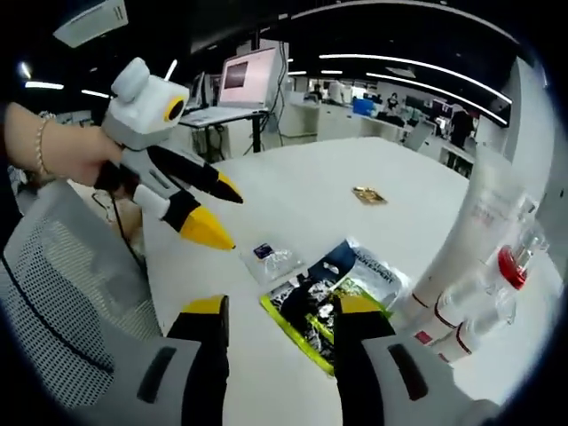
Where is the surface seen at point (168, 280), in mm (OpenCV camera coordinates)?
(-144, 84, 199)

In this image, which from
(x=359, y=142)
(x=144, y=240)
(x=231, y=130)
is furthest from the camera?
(x=231, y=130)

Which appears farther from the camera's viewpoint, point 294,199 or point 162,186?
point 294,199

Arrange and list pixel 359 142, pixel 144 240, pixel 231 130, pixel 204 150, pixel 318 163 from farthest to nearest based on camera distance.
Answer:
pixel 231 130, pixel 204 150, pixel 359 142, pixel 318 163, pixel 144 240

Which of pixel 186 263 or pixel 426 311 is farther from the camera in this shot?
pixel 186 263

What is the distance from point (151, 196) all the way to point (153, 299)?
0.139 m

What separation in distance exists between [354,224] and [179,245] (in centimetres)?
27.8

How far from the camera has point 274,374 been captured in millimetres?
122

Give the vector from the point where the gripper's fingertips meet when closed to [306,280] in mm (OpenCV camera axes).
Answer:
(18, 21, 79)

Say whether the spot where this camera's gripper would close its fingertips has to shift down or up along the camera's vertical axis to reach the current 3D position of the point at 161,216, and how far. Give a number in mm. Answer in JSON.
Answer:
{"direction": "up", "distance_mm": 53}

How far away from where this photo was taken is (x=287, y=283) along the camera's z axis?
8.05 inches

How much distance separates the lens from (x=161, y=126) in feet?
0.437

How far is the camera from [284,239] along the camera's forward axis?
0.878 ft

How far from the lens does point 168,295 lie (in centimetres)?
18.0

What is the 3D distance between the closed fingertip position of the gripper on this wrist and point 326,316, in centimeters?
7.4

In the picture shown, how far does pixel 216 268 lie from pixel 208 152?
1480 millimetres

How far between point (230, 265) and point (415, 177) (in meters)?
0.595

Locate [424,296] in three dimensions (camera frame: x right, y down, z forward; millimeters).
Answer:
(141, 81, 131)

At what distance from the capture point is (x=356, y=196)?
0.372 metres

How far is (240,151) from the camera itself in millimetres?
2043

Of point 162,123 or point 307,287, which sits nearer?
point 162,123

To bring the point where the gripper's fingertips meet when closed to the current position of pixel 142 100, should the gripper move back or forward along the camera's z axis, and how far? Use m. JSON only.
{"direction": "back", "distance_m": 0.026}

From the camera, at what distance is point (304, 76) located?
14.242 feet

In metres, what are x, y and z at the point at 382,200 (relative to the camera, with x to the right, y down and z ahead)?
(0.220, -0.030, 0.363)

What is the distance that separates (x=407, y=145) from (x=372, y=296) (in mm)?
2112

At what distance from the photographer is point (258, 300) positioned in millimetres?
188

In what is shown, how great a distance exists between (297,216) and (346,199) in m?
0.119
